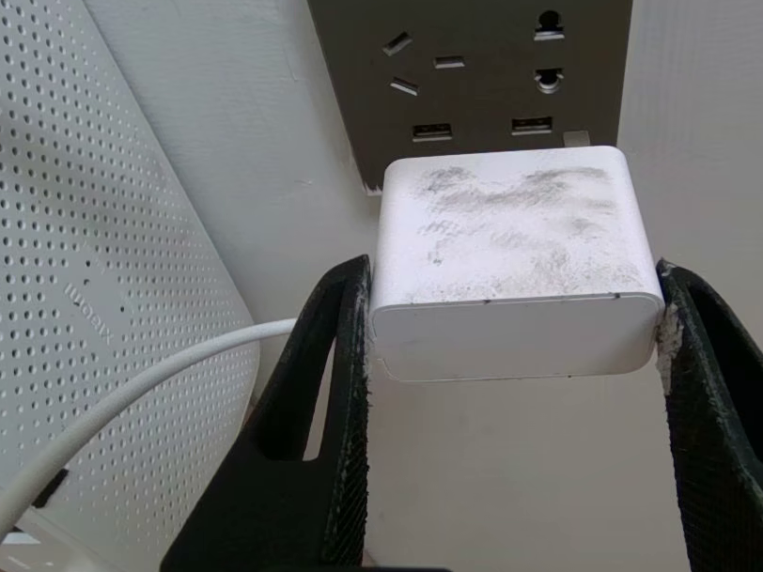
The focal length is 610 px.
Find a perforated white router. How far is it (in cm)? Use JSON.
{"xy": [43, 277], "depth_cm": 15.9}
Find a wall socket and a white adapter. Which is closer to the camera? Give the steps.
Wall socket: at (474, 45), depth ≈ 15.7 cm
White adapter: at (516, 289), depth ≈ 11.7 cm
Depths: 11.7 < 15.7
Closer: white adapter
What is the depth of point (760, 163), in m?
0.193
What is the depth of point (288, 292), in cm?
25.6
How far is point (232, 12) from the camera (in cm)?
16.1
